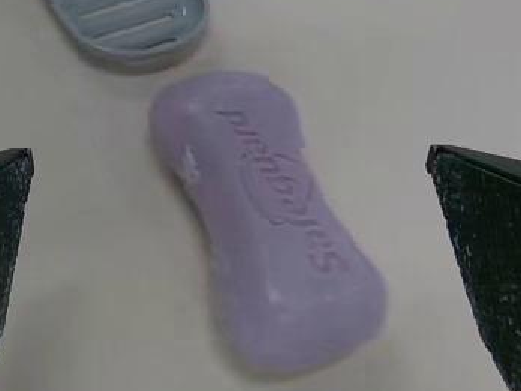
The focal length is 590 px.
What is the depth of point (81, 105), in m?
0.20
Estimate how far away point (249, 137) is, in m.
0.17
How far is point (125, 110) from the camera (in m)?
0.20
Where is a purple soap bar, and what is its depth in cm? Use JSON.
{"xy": [301, 297], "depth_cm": 14.5}
